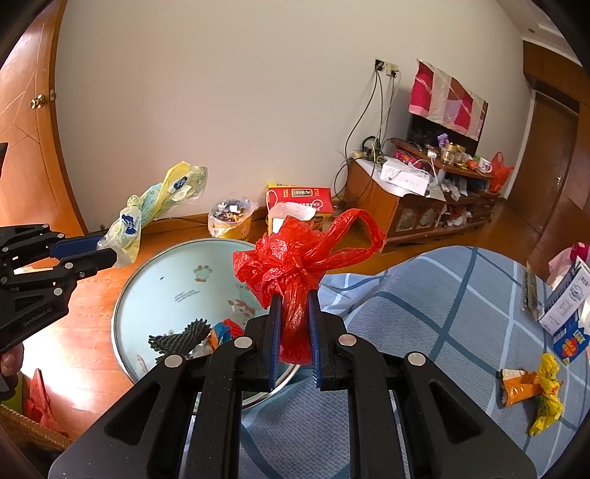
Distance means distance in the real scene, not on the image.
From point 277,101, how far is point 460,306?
117.7 cm

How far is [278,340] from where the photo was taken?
0.274 feet

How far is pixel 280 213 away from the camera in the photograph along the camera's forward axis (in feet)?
3.391

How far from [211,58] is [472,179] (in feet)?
6.222

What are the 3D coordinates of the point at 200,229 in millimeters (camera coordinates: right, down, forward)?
(-536, -71, 1261)

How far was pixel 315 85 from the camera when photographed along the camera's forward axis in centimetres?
101.0

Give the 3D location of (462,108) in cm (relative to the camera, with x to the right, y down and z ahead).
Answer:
(122.2, -95.1, 106.6)

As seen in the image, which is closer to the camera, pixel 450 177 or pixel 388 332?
pixel 388 332

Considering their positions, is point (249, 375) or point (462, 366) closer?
point (249, 375)

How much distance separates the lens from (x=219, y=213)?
1.125 meters

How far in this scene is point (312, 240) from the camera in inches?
5.35

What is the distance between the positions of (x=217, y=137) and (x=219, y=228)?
1.565ft

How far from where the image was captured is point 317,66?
943mm

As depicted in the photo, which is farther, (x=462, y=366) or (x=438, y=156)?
(x=438, y=156)

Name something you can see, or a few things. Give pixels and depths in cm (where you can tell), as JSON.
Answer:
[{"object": "orange wrapper", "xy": [516, 381]}, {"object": "knotted red plastic bag", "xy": [299, 265], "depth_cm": 12.2}, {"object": "yellow bag", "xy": [549, 402]}, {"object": "blue checked cloth", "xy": [424, 324], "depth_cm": 19.8}]

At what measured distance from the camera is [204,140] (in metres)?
1.035

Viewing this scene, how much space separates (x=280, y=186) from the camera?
1205 mm

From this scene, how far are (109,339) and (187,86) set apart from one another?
122.4cm
